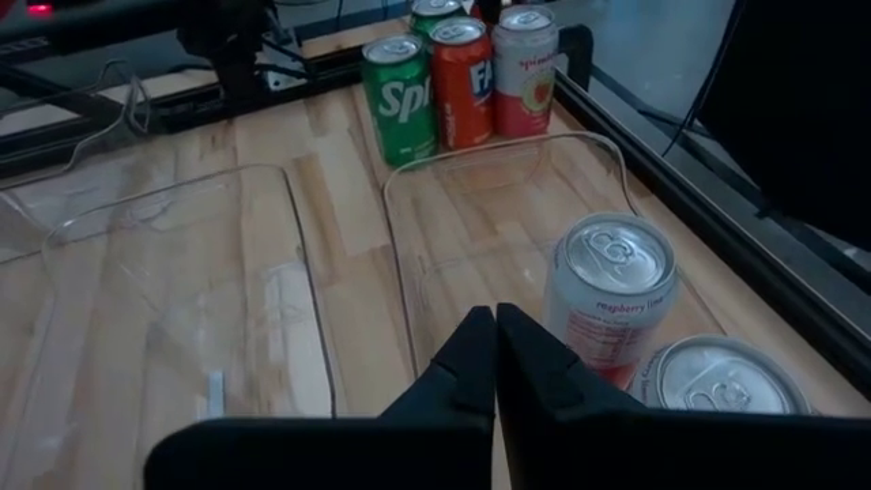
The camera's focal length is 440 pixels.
Straight-line from the fingertips, is the green can at (395, 66) at most 70 centimeters away? Yes or no?
=> Yes
what side of the silver-white can at (705, 373) is the gripper on, horizontally speaking, in this image?
=> Left
From the camera's view, compared with the silver-white can at (705, 373), is the soda can at (460, 41) right or left?
=> Left
To reach the soda can at (460, 41), which is stationary, would the silver-white can at (705, 373) move closer to the camera or farther from the camera?
=> Farther
Ignoring left and right, is the silver-white can at (705, 373) up or down from the green can at (395, 66) in the picture?
=> Down
Tell me whether the silver-white can at (705, 373) needs to go down or up in the image to reach the soda can at (460, 41).
=> Up
